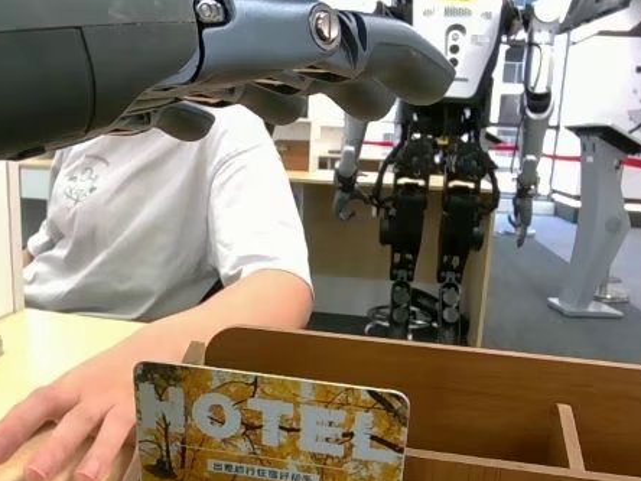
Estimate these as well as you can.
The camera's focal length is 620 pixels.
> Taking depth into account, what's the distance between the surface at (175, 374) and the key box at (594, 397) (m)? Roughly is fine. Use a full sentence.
The distance from the surface at (175, 374) to the key box at (594, 397) is 0.11m.
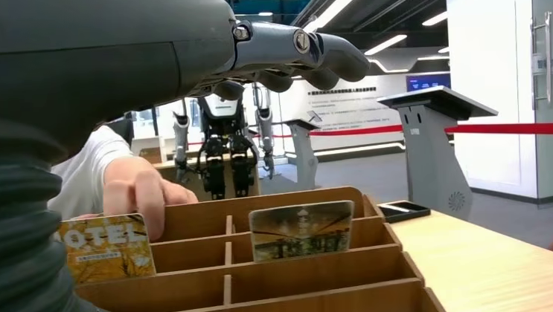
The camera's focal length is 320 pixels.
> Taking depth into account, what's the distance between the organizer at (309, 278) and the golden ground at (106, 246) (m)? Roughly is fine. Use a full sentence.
The distance from the organizer at (309, 278) to the golden ground at (106, 246) is 0.12m.
